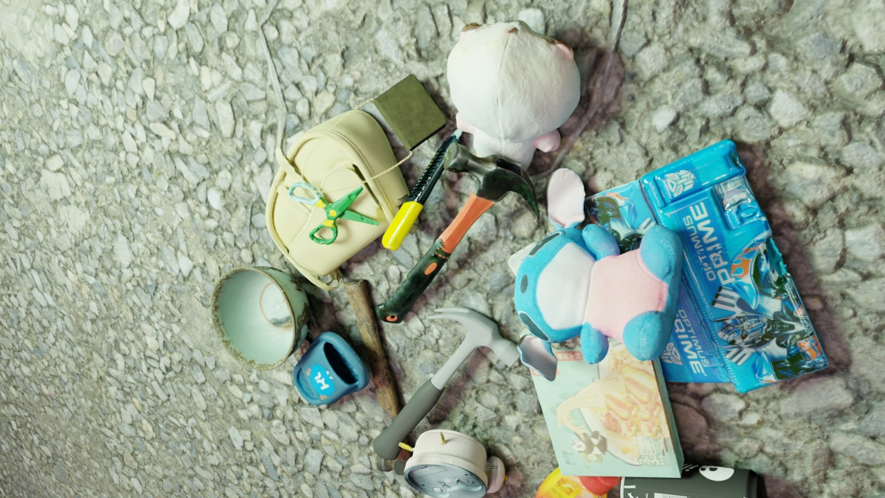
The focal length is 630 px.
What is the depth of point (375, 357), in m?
0.94
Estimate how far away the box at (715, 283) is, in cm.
64.9
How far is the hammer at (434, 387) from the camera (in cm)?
89.6
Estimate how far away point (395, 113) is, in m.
0.73
